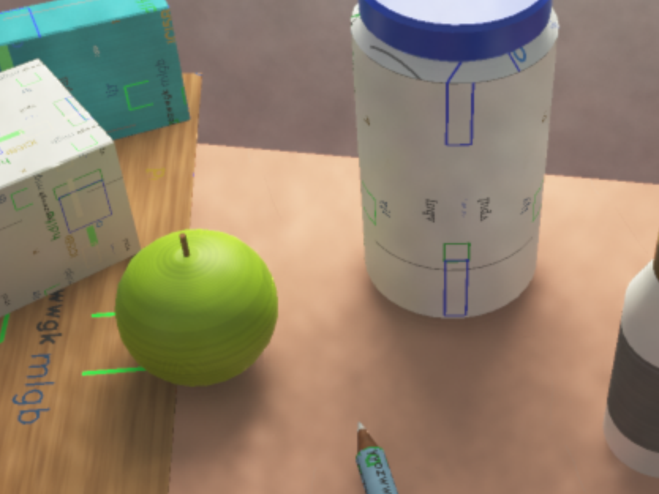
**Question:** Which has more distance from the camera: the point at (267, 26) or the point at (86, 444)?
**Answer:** My answer is the point at (267, 26).

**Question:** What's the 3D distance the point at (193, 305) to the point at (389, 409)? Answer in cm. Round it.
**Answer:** About 9 cm, straight-line.

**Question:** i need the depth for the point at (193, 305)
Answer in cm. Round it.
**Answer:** 41 cm.

